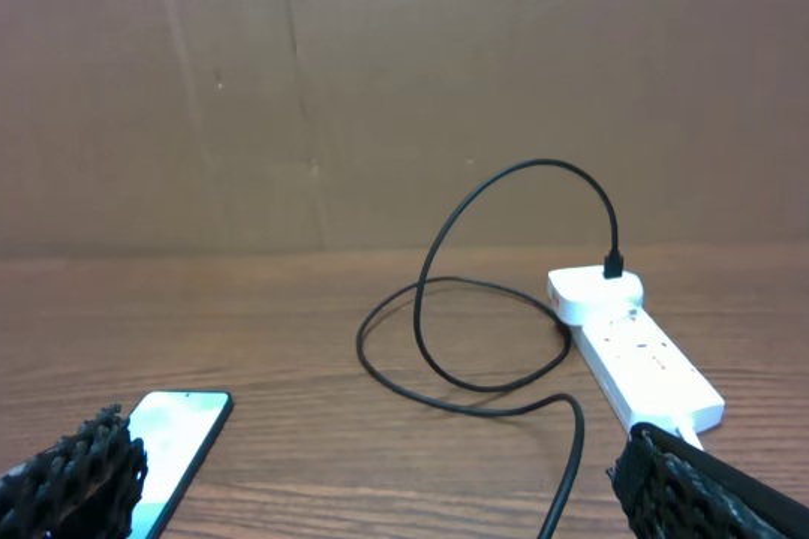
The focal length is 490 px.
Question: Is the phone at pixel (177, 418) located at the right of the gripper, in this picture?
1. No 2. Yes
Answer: 1

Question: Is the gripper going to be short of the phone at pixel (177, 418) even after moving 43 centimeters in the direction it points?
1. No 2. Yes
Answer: 1

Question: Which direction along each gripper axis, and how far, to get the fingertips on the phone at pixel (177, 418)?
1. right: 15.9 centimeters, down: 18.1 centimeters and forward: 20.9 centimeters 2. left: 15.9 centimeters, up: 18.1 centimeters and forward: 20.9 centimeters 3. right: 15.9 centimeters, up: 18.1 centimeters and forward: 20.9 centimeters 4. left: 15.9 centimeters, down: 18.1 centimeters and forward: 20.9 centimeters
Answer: 4

